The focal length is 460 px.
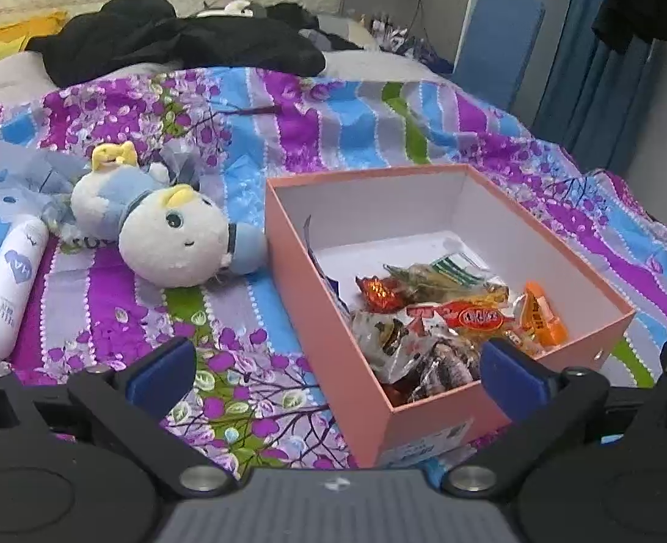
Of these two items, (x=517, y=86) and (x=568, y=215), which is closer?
(x=568, y=215)

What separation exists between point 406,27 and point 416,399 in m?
2.24

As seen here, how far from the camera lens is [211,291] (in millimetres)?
539

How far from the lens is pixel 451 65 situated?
1.96m

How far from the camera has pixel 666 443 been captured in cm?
6.0

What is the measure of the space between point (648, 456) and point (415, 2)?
2460 millimetres

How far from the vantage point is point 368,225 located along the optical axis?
25.48 inches

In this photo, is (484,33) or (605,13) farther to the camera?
(484,33)

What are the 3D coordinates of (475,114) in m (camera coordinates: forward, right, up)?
(0.972, 0.327, 0.358)

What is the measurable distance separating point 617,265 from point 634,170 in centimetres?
189.6

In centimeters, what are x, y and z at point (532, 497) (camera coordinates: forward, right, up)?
(5.5, 2.8, -3.3)

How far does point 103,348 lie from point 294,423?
0.22m

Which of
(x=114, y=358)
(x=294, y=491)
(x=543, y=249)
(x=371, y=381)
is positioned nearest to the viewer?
(x=294, y=491)

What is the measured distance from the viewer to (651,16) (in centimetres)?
105.6

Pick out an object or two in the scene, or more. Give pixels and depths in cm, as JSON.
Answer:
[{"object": "pink box", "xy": [317, 285], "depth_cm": 41.3}]

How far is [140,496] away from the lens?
0.180 ft

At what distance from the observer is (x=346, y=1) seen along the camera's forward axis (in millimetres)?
1946

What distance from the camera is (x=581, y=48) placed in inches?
79.64
